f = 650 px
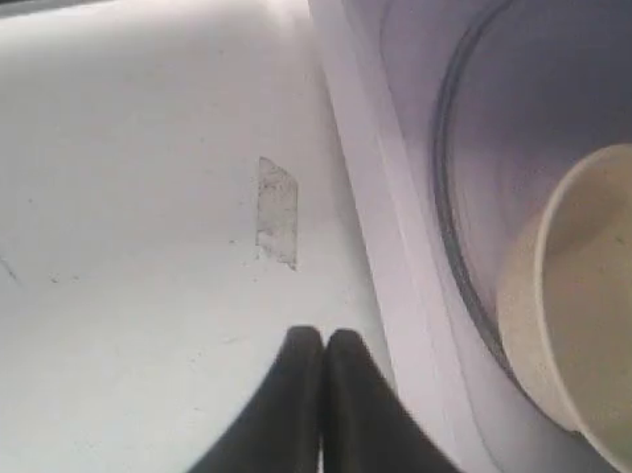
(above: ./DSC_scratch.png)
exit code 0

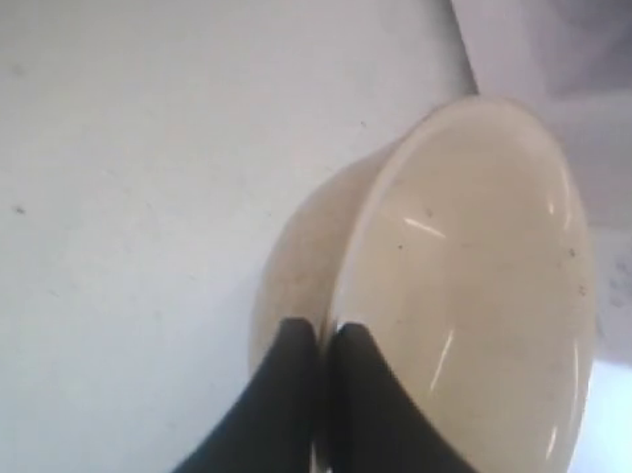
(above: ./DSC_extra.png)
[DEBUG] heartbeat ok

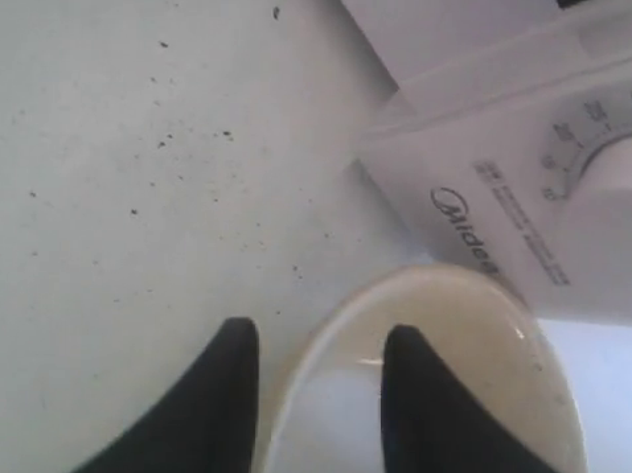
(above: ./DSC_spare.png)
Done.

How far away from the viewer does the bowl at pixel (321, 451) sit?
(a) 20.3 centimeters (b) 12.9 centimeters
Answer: (a)
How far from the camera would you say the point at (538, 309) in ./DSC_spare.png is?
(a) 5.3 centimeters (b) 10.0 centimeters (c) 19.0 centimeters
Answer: (c)
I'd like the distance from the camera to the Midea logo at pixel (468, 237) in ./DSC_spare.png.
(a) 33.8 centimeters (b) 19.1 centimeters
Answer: (b)
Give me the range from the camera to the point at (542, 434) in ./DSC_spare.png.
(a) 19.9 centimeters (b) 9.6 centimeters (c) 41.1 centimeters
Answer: (a)
